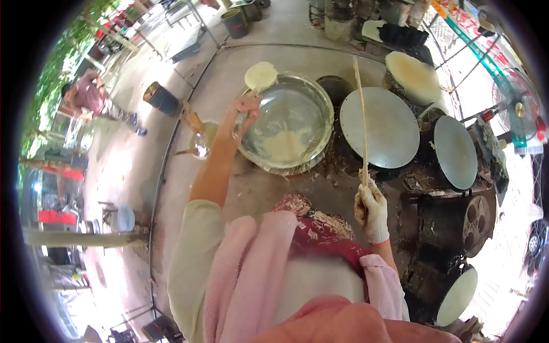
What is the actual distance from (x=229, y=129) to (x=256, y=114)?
0.071m

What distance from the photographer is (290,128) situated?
3.121 ft

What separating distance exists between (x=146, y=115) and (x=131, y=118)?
1.014ft

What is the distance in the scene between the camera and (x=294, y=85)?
2.885 feet

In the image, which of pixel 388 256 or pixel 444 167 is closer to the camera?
pixel 388 256

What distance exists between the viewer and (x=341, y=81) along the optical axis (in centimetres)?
106.4

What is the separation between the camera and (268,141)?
3.090ft

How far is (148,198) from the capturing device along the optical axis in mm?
1577

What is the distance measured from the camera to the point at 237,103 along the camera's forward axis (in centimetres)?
36.4

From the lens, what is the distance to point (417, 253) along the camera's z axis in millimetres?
983

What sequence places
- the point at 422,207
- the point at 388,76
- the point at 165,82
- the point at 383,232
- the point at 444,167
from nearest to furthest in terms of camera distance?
the point at 383,232 → the point at 444,167 → the point at 388,76 → the point at 422,207 → the point at 165,82

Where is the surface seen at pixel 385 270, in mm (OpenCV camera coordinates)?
(168, 151, 240)

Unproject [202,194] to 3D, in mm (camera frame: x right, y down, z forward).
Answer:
(-200, 28, 378)

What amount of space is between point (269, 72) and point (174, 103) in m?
1.942

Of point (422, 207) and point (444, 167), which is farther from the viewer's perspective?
point (422, 207)

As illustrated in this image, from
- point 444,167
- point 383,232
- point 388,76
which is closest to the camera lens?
point 383,232

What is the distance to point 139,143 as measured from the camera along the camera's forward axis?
5.447 ft

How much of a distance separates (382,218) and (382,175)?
0.797 m

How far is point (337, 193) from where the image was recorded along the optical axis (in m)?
1.436

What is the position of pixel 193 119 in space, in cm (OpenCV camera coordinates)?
(-58.8, -39.3, 94.0)

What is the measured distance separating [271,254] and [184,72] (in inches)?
105.34

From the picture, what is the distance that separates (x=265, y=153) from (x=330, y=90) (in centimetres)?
79.9

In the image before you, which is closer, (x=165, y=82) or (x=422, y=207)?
(x=422, y=207)
